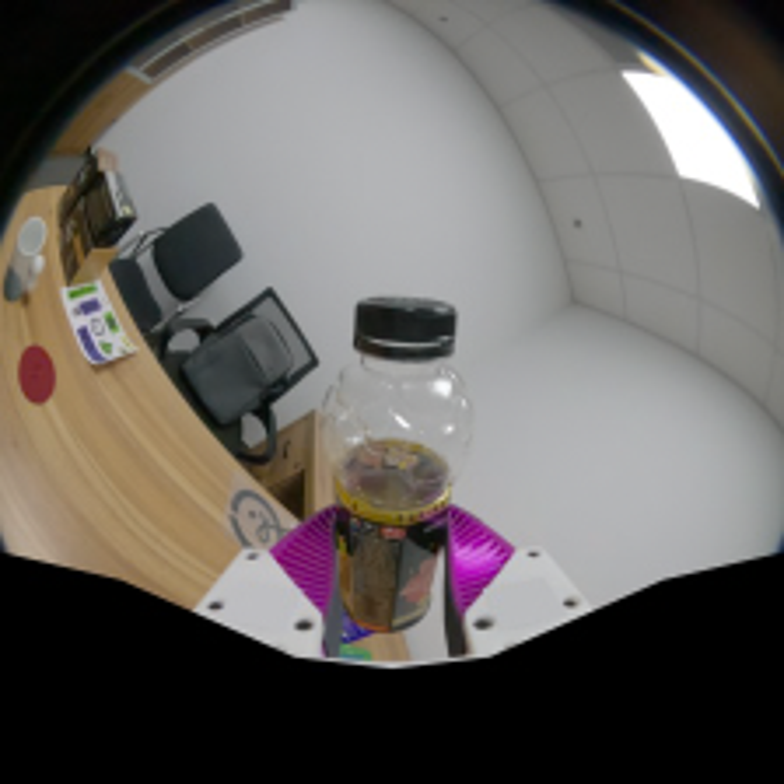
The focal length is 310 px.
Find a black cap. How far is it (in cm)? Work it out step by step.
Location: (404, 330)
Edge pixels: (355, 329), (453, 329)
Apparent size = 453 - 355 = 98 px
Actual size ≈ 3.2 cm
Distance = focal length × actual size / apparent size = 310 × 3.2 / 98 = 10.1 cm
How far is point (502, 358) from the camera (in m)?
1.866
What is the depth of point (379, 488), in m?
0.100
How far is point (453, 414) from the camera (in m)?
0.100
